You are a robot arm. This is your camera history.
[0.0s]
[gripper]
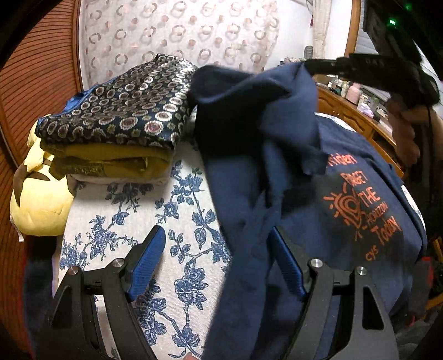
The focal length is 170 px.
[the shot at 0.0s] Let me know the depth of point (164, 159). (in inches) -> 5.7
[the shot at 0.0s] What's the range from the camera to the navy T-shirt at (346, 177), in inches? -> 8.4
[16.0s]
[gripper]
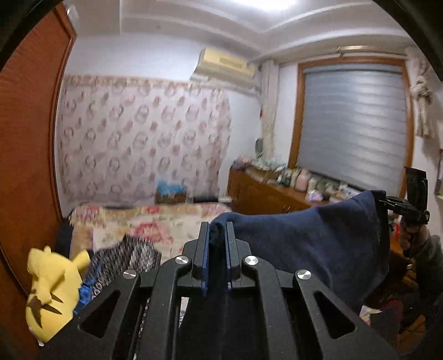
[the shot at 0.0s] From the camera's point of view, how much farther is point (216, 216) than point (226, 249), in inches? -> 0.8
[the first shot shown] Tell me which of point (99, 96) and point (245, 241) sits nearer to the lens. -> point (245, 241)
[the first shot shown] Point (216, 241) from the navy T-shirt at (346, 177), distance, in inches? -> 8.9
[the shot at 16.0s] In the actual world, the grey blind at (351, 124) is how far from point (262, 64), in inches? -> 60.3
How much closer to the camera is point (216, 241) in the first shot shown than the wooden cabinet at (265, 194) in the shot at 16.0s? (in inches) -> 66.7
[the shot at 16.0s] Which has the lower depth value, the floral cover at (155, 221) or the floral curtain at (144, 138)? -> floral cover
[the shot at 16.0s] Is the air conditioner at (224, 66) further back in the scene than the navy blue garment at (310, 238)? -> yes
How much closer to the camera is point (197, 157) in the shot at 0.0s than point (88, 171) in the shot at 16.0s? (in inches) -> 53.8
